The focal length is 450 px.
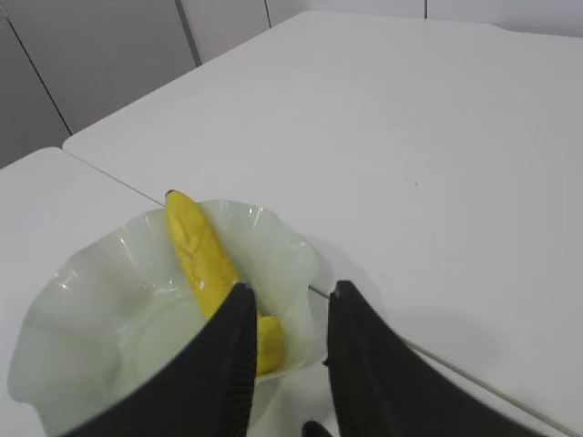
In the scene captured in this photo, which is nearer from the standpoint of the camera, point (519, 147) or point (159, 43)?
point (519, 147)

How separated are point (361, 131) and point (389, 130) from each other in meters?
0.035

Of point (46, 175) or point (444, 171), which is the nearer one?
point (444, 171)

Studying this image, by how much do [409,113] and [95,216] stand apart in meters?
0.403

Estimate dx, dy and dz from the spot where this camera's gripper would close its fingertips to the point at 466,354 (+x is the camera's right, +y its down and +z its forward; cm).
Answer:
(12.0, 8.0, 18.8)

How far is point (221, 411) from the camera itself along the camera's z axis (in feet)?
0.232

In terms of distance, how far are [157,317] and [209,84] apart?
49.3cm

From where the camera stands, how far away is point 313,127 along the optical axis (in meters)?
0.589

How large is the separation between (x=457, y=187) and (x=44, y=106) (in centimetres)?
117.8

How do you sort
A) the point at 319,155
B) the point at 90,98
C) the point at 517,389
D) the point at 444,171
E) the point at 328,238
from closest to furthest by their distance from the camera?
the point at 517,389 < the point at 328,238 < the point at 444,171 < the point at 319,155 < the point at 90,98

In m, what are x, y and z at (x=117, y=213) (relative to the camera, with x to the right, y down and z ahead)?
(-0.203, 0.014, 0.518)

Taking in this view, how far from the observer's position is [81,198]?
0.557m

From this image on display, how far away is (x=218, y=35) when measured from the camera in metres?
1.348

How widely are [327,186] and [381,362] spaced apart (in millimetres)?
410

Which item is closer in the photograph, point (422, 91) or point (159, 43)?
point (422, 91)

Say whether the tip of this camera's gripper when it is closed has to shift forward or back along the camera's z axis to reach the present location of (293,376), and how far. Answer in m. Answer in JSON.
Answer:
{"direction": "forward", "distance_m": 0.200}

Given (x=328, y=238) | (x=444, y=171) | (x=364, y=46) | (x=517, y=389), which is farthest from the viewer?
(x=364, y=46)

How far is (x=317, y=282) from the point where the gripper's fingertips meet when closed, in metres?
0.267

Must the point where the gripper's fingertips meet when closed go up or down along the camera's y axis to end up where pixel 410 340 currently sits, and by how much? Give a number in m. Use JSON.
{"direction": "down", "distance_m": 0.076}

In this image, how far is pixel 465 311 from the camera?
0.335 meters

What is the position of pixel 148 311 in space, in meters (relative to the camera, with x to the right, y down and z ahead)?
(-0.125, 0.096, 0.389)

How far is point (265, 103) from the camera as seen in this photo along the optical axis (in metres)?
0.675

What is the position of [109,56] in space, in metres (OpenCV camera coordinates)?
(-0.525, -0.412, 1.286)

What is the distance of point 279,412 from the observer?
0.994 feet

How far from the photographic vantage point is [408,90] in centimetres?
62.1

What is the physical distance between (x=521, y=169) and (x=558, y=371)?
0.722ft

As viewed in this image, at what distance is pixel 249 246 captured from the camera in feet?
1.263
